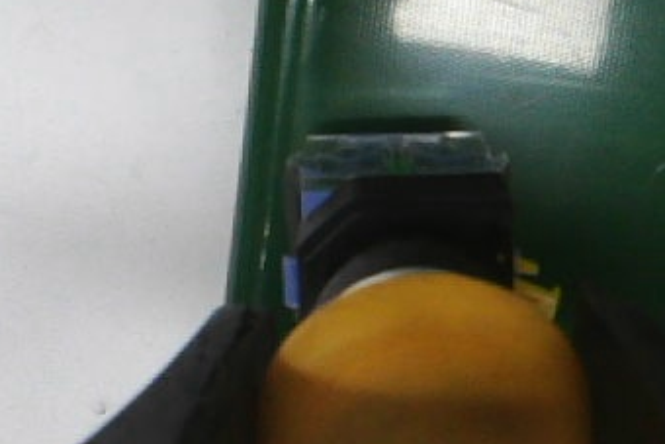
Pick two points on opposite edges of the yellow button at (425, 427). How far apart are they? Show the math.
Physical size ~ 3.8 cm
Opposite edges: (261, 427), (589, 427)
Size in pixels = 589 - 261 = 328 px
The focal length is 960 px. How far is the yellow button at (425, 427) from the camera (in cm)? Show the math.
Depth = focal length * physical size / size in pixels = 960 * 3.8 / 328 = 11.1 cm
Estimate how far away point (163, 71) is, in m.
0.254
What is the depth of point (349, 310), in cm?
11.0
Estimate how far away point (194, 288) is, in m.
0.266
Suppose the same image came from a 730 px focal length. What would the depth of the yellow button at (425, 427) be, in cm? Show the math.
Depth = focal length * physical size / size in pixels = 730 * 3.8 / 328 = 8.5 cm
